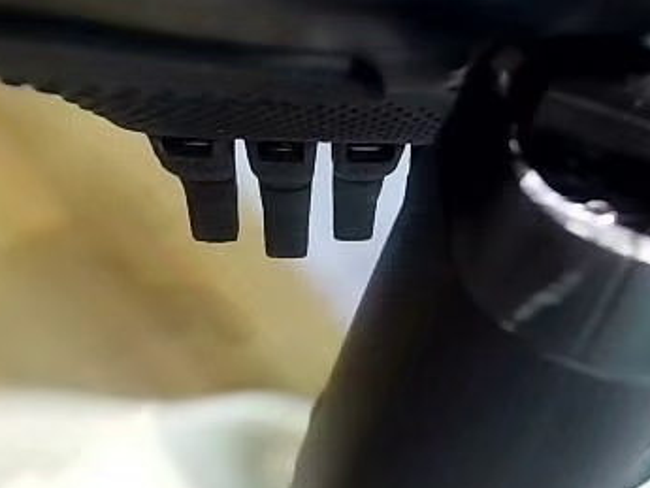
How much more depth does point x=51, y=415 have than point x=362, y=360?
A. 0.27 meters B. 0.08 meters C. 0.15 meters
C

